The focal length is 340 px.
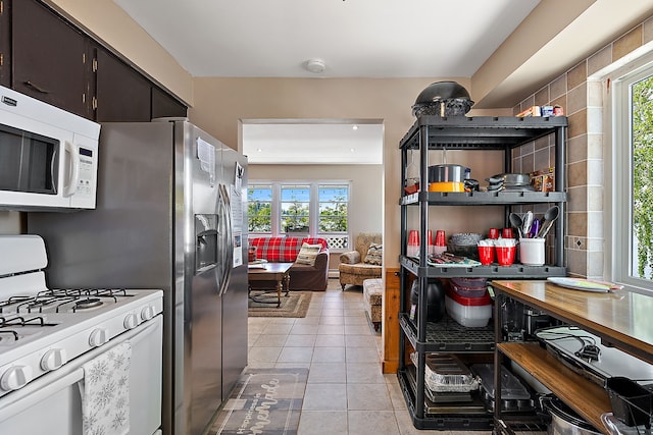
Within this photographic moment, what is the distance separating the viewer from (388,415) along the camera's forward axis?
2215 mm

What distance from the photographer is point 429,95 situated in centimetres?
217

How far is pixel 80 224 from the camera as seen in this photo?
1702mm

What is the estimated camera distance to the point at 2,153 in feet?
3.98

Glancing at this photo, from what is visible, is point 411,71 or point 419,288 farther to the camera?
point 411,71

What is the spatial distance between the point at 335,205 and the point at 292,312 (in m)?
3.45

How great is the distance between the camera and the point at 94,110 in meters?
1.82

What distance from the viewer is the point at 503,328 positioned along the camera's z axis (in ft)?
6.03

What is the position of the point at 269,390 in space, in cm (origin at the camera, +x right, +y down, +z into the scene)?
(-42, 127, 251)

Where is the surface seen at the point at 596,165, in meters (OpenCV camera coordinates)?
(1.49, -0.29, 1.89)

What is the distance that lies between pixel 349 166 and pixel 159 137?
241 inches

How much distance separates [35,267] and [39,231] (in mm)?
211

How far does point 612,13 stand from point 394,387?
8.29ft

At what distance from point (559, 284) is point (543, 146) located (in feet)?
3.80

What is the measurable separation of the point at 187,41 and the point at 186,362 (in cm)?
201

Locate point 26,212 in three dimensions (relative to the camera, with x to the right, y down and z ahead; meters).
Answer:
(-1.47, -0.03, 1.68)

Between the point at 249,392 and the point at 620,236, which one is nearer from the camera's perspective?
the point at 620,236

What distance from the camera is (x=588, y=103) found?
74.3 inches

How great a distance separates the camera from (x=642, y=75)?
1.66 metres

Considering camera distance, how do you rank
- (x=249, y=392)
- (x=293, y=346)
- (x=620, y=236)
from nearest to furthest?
(x=620, y=236) → (x=249, y=392) → (x=293, y=346)

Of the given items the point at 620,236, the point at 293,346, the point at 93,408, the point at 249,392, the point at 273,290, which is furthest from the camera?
the point at 273,290

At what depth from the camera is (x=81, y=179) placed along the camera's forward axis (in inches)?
61.1

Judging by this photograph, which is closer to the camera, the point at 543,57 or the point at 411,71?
the point at 543,57
